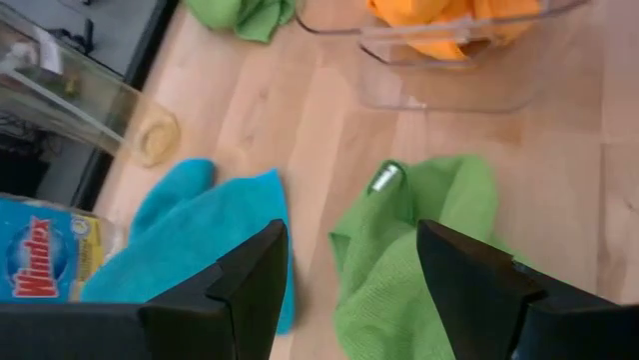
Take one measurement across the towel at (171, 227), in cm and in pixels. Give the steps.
Actual size ≈ 14.9 cm
Opposite edges: (106, 263), (275, 171)
Size in the image = √((275 - 106)² + (263 - 171)²) = 192 px
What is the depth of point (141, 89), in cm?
43.4
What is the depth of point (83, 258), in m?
0.302
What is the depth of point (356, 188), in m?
0.272
